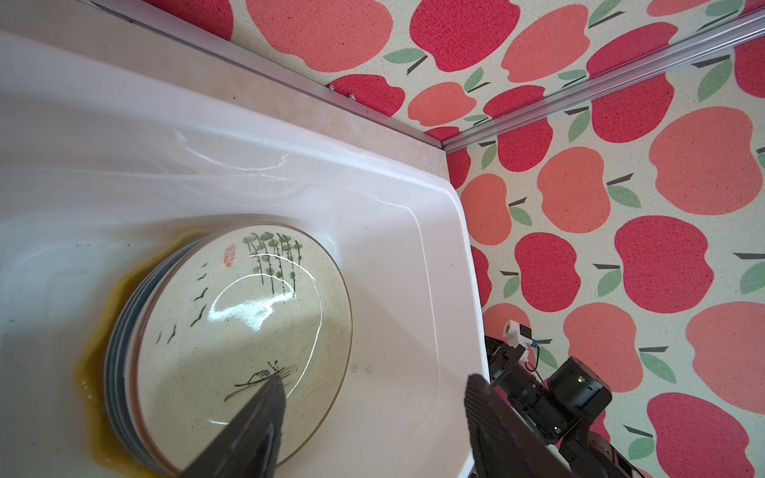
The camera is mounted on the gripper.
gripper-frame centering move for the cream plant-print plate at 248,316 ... Left: 11 cm / down: 7 cm
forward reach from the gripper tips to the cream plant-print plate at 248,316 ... 11 cm
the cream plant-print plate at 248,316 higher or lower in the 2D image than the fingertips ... Higher
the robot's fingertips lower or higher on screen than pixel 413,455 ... Higher
